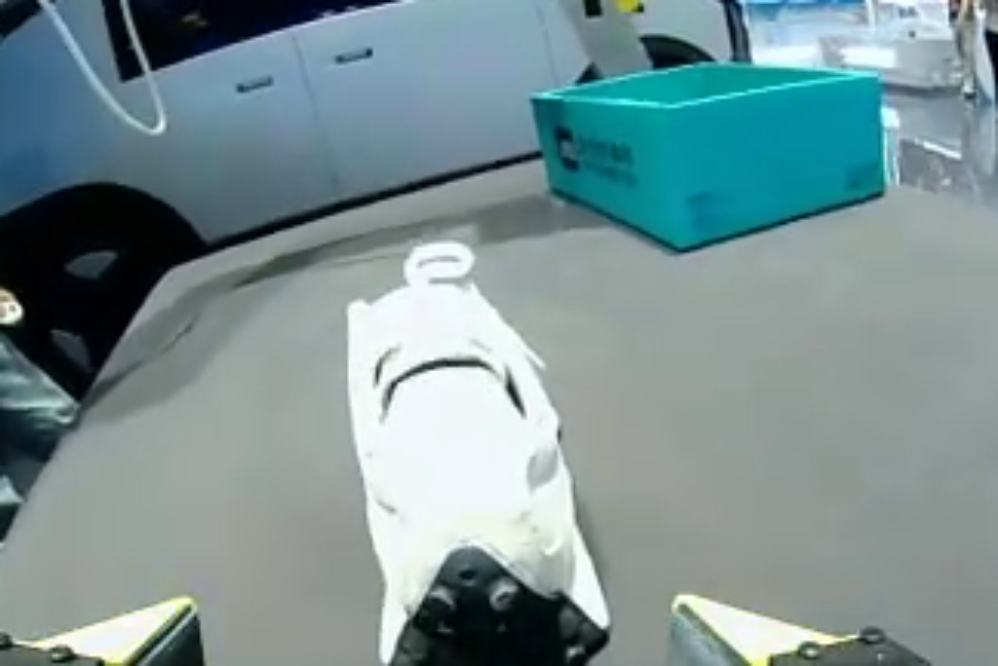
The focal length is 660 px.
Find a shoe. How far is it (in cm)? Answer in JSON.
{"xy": [494, 605], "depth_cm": 19.6}
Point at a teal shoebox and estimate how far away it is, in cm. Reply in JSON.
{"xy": [706, 152], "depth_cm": 53.8}
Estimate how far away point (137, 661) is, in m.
0.087
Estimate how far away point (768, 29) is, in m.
5.184
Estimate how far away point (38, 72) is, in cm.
217.4
